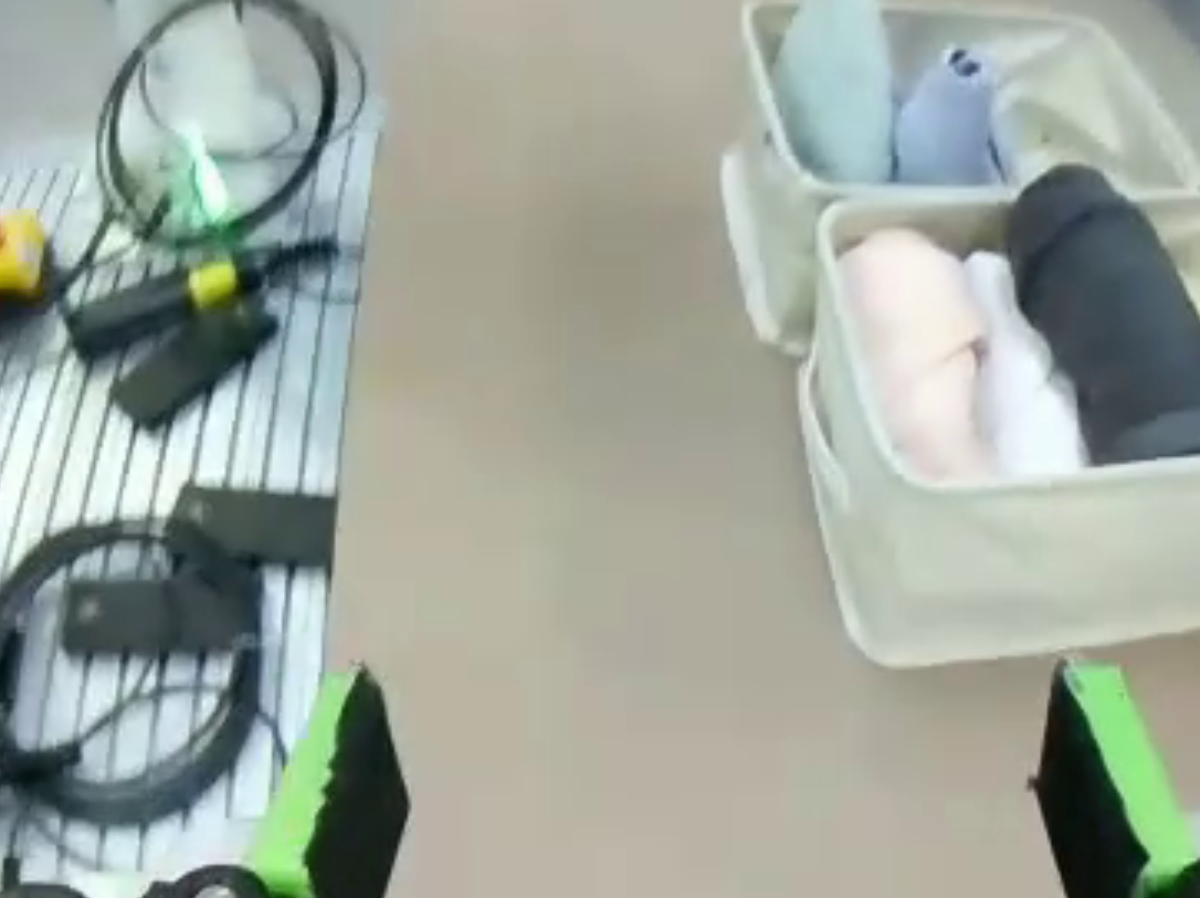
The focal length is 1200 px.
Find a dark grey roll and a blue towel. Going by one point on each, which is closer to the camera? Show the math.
Dark grey roll: pixel (1098, 283), depth ≈ 60.4 cm
Blue towel: pixel (943, 124), depth ≈ 74.6 cm
Depths: 60.4 < 74.6
Answer: dark grey roll
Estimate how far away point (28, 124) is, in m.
2.476
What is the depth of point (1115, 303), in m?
0.596
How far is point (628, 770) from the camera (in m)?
0.568
